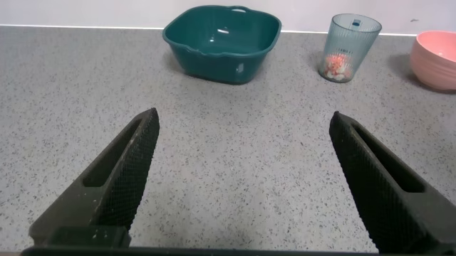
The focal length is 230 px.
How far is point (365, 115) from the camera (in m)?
0.395
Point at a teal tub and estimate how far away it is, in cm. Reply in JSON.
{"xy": [221, 38], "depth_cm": 54.9}
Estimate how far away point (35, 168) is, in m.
0.307
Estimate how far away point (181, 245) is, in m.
0.243
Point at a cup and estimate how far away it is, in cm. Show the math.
Location: (343, 43)
Endpoints: (340, 82), (359, 15)
Apparent size = √((359 - 340)² + (82 - 15)²) = 70 px
True size ≈ 12.7 cm
Distance = focal length × true size / apparent size = 230 × 12.7 / 70 = 41.7 cm
